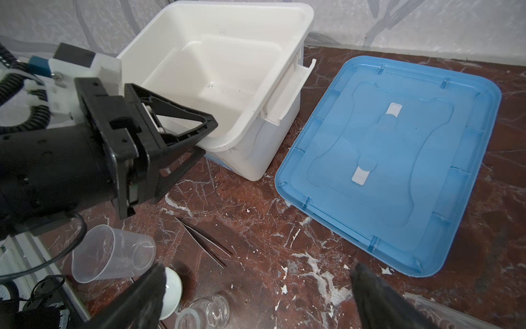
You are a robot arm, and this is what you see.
Question: Is the white bin at (216,55) leftward or rightward of the gripper?
Answer: I'd say left.

Question: Could you work out how far sideways the hand has to go to line up with the small white round dish at (174,284)?
Answer: 5.2 inches to the left, approximately.

Question: The small white round dish at (174,284) — how far ahead of the fingertips along the approach axis?
Answer: 5.1 inches more.

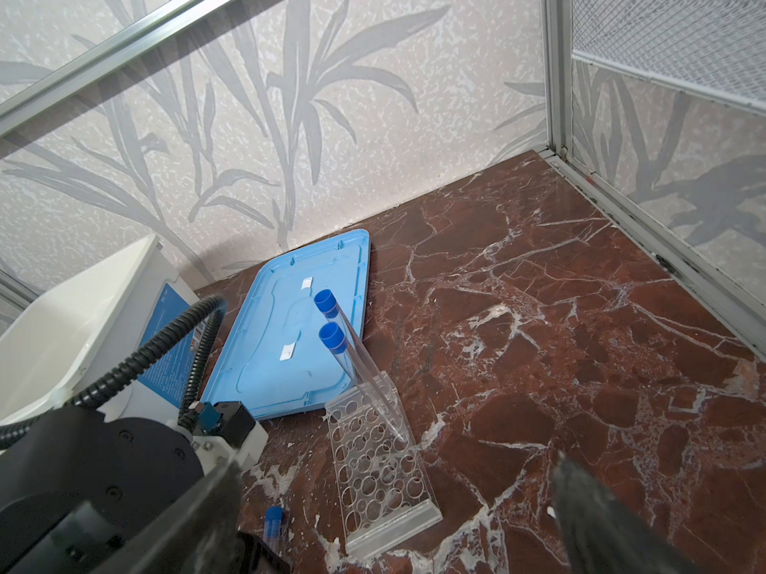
Question: Is the lid at (278,371) leftward or rightward of the gripper?
Answer: I'd say left.

Question: The lid at (278,371) — how far ahead of the fingertips along the approach axis?
Answer: 11.8 inches more.

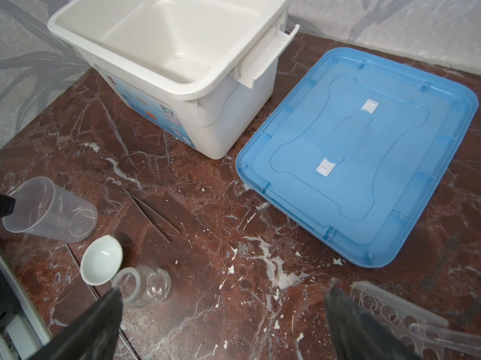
Question: Is the tweezers at (137,200) leftward or rightward of the gripper?
Answer: I'd say left.

Question: The small white round dish at (101,261) — how far ahead of the fingertips along the approach axis?
Answer: 6.6 inches more.

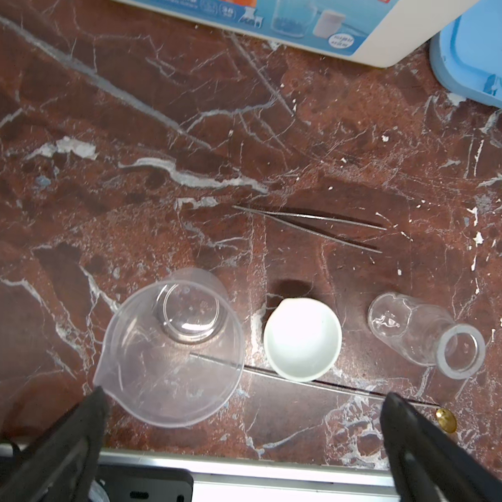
Question: Is the blue label at (334,25) leftward or rightward of the gripper?
Answer: I'd say right.

Question: The blue label at (334,25) — how far ahead of the fingertips along the approach axis?
Answer: 7.1 inches more.

